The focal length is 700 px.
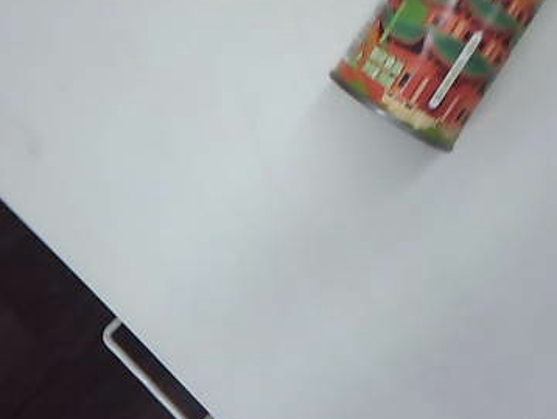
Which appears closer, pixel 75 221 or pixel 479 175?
pixel 479 175

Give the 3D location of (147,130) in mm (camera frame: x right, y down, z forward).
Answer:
(-74, -45, 398)

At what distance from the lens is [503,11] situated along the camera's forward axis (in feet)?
0.921

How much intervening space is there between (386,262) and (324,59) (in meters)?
0.111

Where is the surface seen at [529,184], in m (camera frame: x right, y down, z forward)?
(0.125, -0.012, 0.346)

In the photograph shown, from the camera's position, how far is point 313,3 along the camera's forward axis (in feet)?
1.181

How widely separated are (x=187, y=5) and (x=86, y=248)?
15.2 centimetres

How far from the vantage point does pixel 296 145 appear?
1.233 feet

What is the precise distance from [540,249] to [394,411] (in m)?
0.117

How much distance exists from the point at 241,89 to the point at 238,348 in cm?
14.4

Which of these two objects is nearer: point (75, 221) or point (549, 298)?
point (549, 298)

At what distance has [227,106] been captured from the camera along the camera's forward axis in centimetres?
38.3

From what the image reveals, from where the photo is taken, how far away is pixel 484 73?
11.54 inches

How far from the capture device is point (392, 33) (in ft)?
0.949

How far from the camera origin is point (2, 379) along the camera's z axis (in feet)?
4.246

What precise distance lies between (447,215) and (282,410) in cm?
14.3

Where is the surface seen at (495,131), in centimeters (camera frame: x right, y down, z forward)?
(10.8, -3.9, 34.6)

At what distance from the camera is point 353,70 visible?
11.80 inches

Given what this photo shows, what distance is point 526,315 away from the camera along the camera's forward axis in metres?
0.357

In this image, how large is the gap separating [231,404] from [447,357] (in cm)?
12.6
